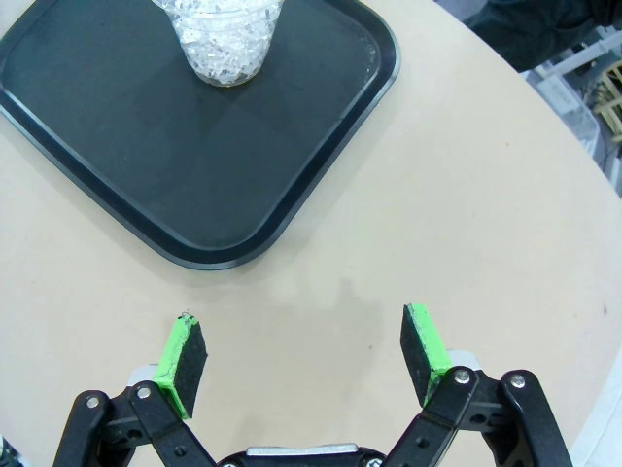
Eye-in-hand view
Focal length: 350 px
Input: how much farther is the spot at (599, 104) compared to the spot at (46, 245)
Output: 95.6 centimeters
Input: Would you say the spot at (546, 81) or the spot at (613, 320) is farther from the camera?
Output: the spot at (546, 81)
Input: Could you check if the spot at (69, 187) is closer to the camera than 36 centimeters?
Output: yes
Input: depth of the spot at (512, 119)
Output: 30.3 centimeters
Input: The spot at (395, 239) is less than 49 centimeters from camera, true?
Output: yes
